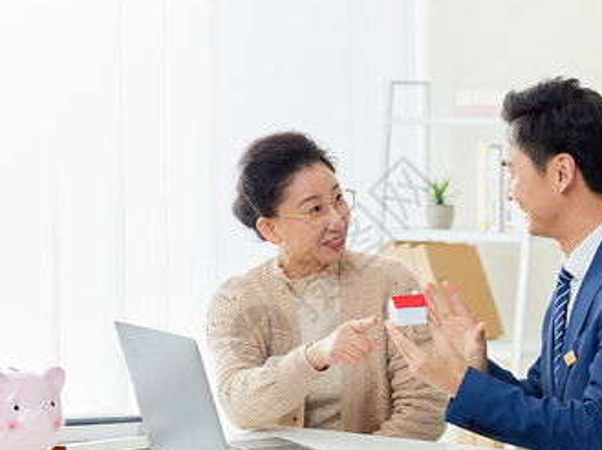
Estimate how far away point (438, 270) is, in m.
4.641
